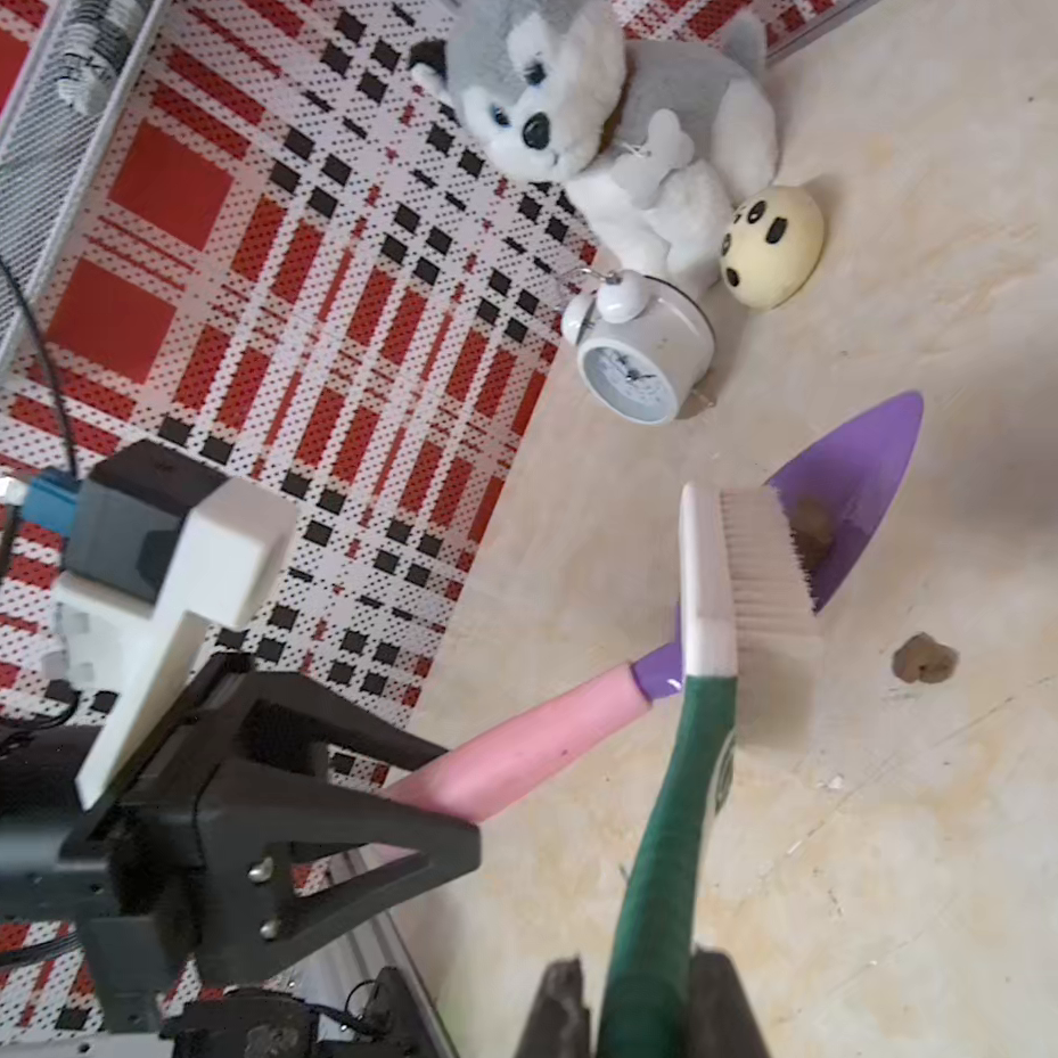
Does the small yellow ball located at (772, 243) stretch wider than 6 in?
no
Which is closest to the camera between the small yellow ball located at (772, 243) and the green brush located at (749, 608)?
the green brush
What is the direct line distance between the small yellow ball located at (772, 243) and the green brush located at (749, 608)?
~0.355 m
